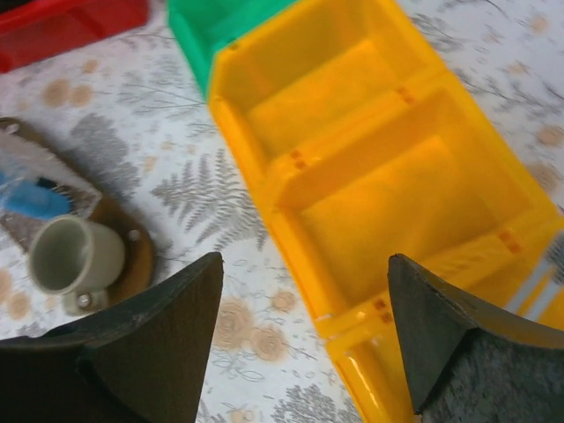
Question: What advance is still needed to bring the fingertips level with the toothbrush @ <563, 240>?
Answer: About 4.7 centimeters.

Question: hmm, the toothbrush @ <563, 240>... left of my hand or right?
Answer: Right.

